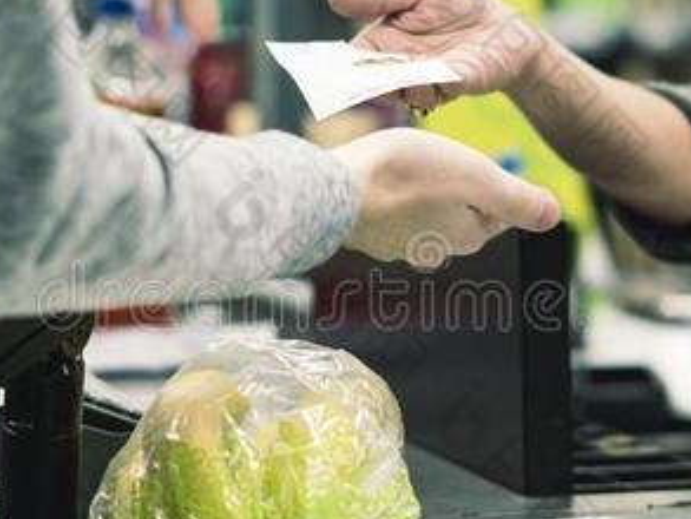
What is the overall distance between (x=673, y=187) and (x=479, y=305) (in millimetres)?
528

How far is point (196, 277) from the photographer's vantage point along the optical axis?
89 cm

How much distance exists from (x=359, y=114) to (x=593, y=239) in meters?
0.69

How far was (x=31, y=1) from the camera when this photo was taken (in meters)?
0.77

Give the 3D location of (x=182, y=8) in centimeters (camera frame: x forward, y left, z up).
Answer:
(141, 13, 20)

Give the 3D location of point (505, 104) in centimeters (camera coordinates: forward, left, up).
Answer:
(362, -33, 32)

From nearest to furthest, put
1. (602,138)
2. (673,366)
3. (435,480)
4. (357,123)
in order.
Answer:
(435,480) → (602,138) → (673,366) → (357,123)

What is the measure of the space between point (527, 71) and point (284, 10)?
2.44 meters

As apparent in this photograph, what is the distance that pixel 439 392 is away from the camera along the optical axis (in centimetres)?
163

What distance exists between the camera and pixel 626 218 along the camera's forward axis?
81.8 inches

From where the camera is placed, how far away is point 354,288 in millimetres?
1689

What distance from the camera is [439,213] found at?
3.45 ft

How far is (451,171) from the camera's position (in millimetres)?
1049

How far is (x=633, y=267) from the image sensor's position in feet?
13.9

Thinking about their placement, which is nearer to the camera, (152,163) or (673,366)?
(152,163)

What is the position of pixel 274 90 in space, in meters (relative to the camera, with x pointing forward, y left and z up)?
(4.23, 0.17, 0.41)

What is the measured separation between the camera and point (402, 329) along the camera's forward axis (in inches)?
65.1

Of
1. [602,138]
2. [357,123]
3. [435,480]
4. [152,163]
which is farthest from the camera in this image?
[357,123]

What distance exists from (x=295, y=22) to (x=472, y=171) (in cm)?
321

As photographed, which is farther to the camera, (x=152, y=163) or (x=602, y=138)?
(x=602, y=138)

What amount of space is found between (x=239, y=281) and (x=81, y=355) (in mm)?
298

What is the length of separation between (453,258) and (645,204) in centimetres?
56

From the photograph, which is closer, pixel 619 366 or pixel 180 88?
pixel 619 366
